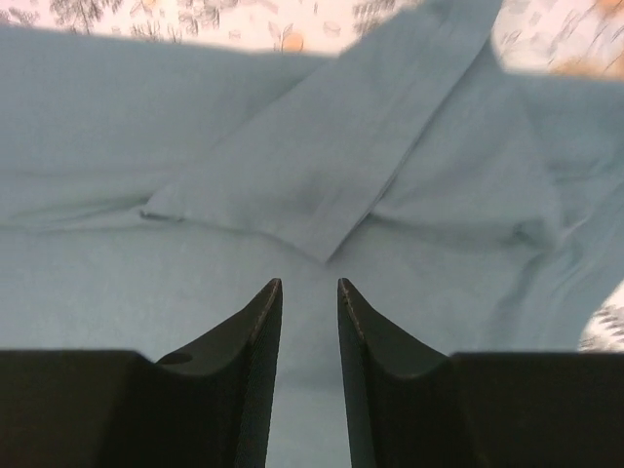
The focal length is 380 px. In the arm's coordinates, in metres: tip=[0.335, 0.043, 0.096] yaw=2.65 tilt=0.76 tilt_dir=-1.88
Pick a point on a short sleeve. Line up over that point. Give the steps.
Short sleeve: at (322, 166)
Spot straight below the gripper: (334, 251)
Offset right in the image ≈ -0.007 m
Offset up in the image ≈ 0.051 m
Image right, in the arm's axes = (cos(yaw), sin(yaw)) = (cos(2.65), sin(2.65)) = (-0.882, 0.472)
Image up, in the arm's axes = (-sin(yaw), cos(yaw)) = (-0.472, -0.882)
Move = offset right × image right + offset up × image up = -0.007 × (-0.882, 0.472) + 0.051 × (-0.472, -0.882) = (-0.018, -0.048) m
Target = tip + move = (0.335, 0.043) + (-0.018, -0.048) = (0.317, -0.005) m
Length of the move = √((-0.018)² + (-0.048)²) = 0.051 m
Lined up already (within 0.02 m)? 0.051 ≥ 0.02, so no
